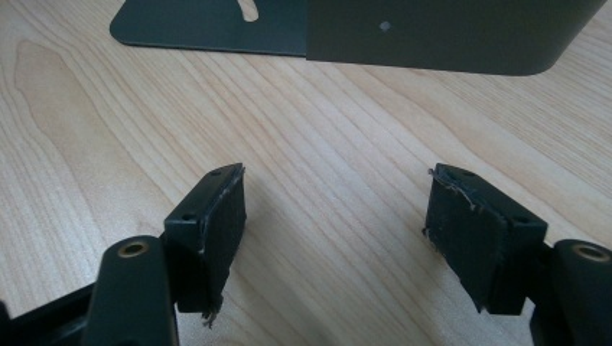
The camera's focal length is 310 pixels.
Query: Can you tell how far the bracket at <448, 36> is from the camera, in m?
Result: That's 0.127 m.
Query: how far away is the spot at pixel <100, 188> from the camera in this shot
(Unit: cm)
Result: 11.5 cm, roughly.
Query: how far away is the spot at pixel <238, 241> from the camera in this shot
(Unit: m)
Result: Roughly 0.095 m from the viewpoint.
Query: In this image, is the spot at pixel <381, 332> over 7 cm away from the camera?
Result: Yes.
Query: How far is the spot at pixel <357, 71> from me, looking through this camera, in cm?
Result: Approximately 14.3 cm.
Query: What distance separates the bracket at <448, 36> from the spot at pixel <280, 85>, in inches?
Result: About 2.8 in.
